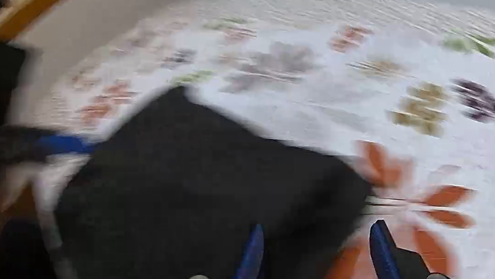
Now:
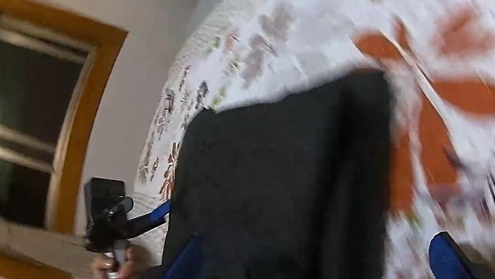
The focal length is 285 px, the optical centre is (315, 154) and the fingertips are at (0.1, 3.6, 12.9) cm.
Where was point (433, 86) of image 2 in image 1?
[406, 225]
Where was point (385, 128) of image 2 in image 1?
[347, 228]
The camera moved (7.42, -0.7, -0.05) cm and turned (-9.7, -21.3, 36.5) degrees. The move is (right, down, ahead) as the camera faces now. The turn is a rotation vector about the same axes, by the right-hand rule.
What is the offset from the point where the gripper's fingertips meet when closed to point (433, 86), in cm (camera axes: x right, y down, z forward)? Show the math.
Same point in image 1: (406, 225)
Lens distortion: large, but it mostly cancels out here
Without the rotation = (406, 225) rotated by (9.7, 21.3, -36.5) degrees = (553, 68)
Parallax in x = 553 - 433 = 120 px
Pixels from centre = 553 - 315 = 238 px
Depth = (focal length * move right - pixels from centre * move ahead) / parallax = (285 * 7.42 - 238 * (-0.05)) / 120 = (2114.7 - (-11.9)) / 120 = 2126.6 / 120 = 17.7 cm
Right of the camera ≈ 8.0 cm
Down from the camera ≈ -4.6 cm
Offset = (right, down, depth) - fingertips = (8.0, -4.6, 17.7) - (0.1, 3.6, 12.9) = (7.9, -8.2, 4.8) cm
Between the fingers? no
